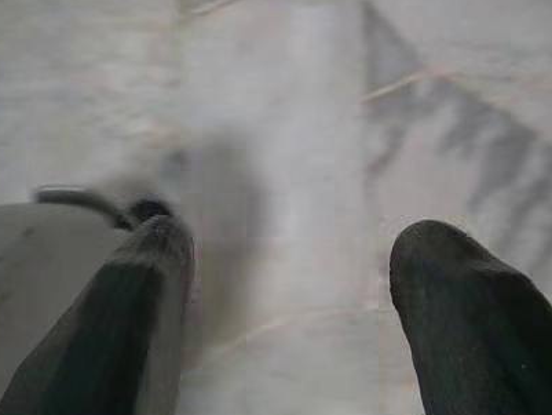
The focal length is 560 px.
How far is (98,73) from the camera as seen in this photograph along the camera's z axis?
2.036ft

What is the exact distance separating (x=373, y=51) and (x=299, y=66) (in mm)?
87

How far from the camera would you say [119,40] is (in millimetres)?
622

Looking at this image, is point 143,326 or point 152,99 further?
point 152,99

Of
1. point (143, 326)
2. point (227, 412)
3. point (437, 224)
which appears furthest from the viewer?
point (227, 412)

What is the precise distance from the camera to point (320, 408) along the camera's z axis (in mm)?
629

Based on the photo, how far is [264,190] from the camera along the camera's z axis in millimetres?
632

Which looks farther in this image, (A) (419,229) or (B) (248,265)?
(B) (248,265)

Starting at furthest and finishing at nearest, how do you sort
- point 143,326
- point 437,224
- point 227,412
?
1. point 227,412
2. point 437,224
3. point 143,326

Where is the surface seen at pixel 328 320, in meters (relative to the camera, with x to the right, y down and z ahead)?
(0.058, 0.127, 0.633)

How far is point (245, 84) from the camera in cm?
63.1

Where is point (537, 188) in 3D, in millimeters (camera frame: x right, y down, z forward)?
(300, -22, 656)

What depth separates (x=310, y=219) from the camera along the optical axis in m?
0.635

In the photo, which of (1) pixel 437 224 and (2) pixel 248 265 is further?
(2) pixel 248 265

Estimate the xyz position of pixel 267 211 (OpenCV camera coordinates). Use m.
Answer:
(-0.010, 0.004, 0.633)

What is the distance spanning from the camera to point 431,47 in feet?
2.120

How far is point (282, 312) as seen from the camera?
2.068ft

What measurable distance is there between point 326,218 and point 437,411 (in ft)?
1.825

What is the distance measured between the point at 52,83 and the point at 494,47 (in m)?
0.508

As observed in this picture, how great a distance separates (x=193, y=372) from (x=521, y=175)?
0.437 m

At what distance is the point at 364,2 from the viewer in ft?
2.096

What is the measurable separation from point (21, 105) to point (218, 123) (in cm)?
22.4
